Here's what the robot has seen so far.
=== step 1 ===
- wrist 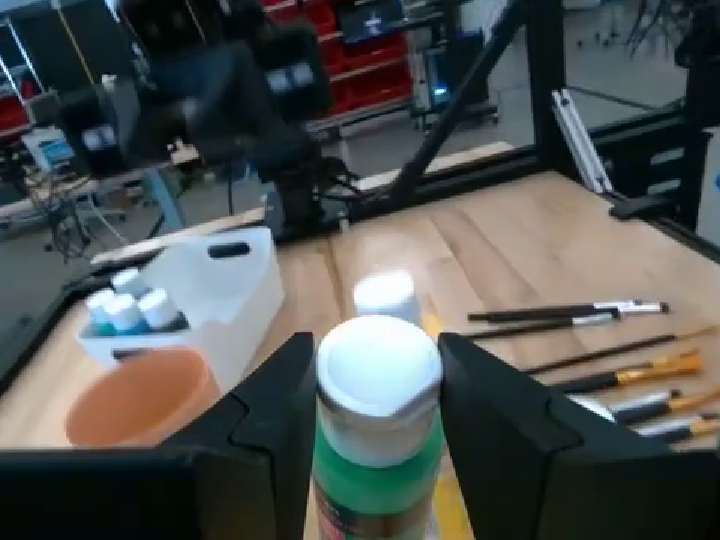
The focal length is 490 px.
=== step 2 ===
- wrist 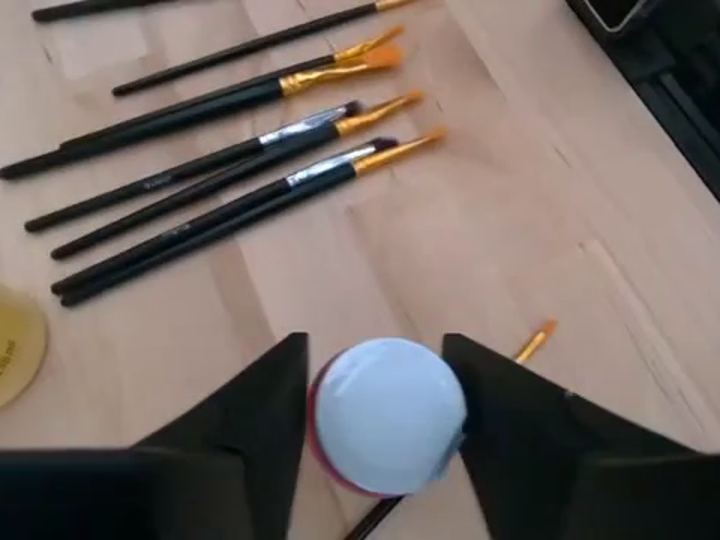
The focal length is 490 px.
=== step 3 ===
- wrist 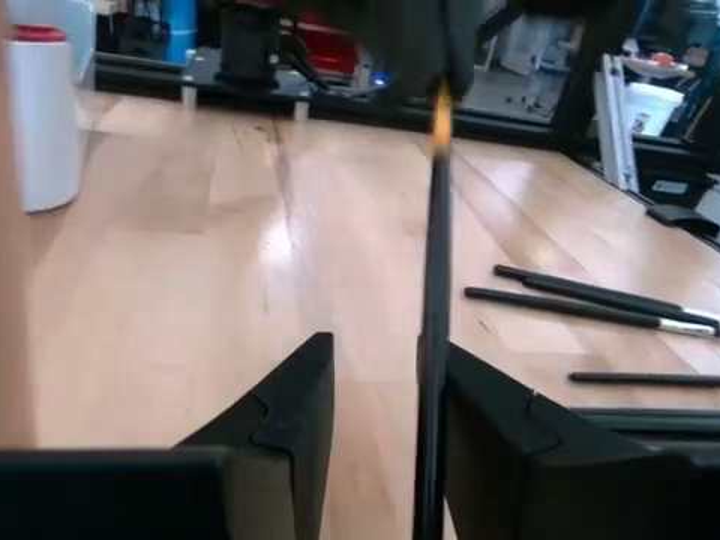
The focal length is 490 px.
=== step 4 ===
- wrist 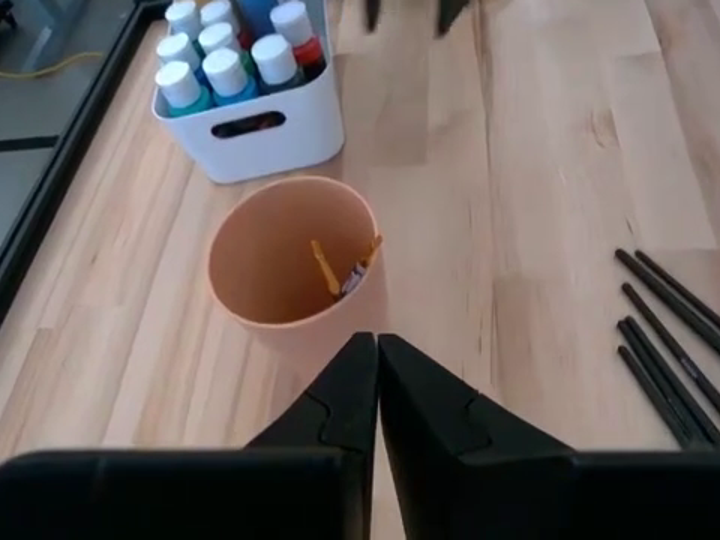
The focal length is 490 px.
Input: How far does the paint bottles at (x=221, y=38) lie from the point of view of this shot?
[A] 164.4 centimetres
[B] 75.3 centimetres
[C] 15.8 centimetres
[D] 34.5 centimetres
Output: D
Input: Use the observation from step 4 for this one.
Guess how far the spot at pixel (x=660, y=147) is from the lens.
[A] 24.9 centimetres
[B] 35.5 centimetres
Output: B
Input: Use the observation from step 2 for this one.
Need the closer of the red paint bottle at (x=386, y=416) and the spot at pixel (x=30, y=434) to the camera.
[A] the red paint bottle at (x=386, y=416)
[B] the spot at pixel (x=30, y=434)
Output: A
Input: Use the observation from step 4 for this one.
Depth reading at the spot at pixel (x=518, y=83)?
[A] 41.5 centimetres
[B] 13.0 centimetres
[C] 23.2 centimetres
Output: A
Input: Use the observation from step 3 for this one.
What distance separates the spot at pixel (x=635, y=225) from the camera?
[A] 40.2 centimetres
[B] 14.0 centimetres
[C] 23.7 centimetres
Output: A
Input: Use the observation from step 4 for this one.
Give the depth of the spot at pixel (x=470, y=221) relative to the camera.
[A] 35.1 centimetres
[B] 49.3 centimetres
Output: A
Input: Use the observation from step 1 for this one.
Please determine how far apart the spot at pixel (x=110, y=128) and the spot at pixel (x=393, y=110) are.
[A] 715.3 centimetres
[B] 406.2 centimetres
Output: B
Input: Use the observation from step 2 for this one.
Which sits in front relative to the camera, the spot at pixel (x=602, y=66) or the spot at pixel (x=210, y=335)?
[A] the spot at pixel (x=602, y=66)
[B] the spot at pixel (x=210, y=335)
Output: B
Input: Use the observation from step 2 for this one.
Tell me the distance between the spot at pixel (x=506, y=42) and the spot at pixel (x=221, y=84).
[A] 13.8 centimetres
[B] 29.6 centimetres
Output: A
